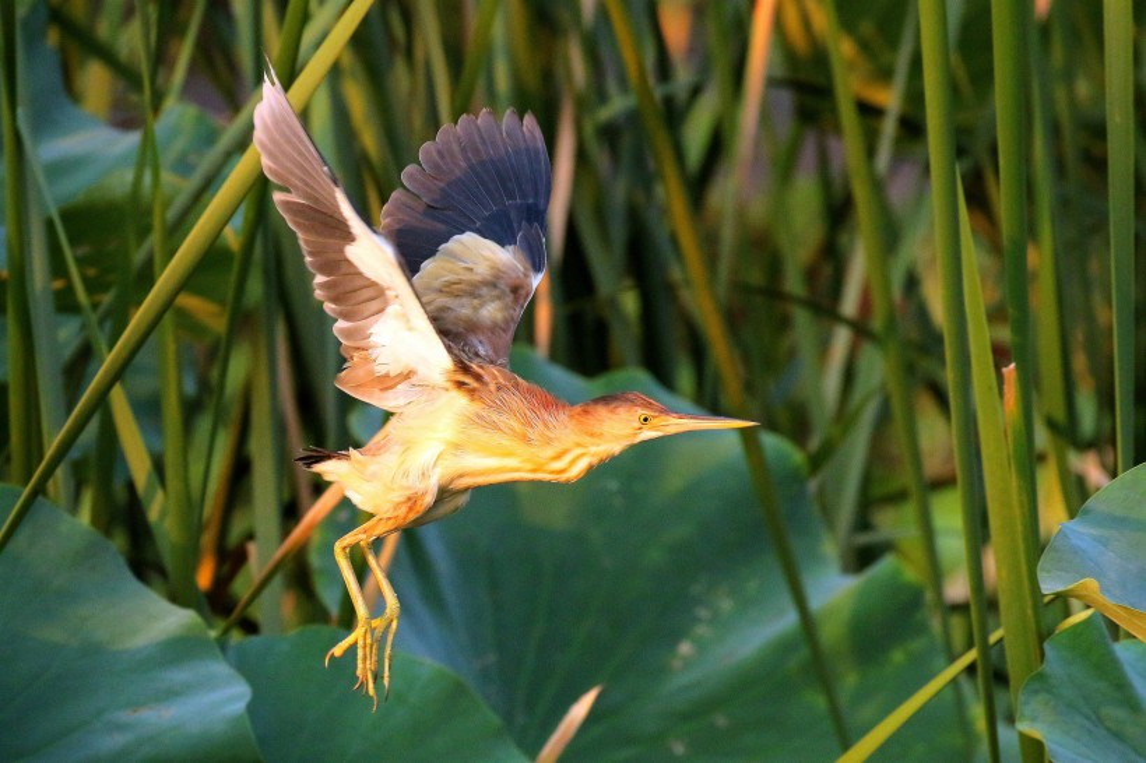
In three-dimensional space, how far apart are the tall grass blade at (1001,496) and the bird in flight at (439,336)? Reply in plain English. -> I get 41 cm.
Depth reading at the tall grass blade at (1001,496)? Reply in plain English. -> It's about 152 cm away.
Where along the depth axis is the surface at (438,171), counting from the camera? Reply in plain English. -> Looks like 176 cm.
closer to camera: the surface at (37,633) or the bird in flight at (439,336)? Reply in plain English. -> The bird in flight at (439,336), it seems.
